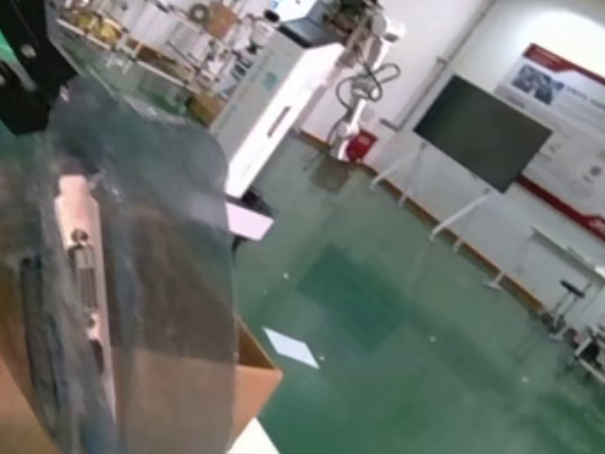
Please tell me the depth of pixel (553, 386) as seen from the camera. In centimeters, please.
550.2
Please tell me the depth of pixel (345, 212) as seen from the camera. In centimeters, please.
644.1
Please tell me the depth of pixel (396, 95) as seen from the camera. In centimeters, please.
832.4
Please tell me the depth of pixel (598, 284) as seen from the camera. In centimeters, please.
680.5
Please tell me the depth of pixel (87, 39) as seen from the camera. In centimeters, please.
562.5
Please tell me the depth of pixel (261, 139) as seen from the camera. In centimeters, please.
335.9
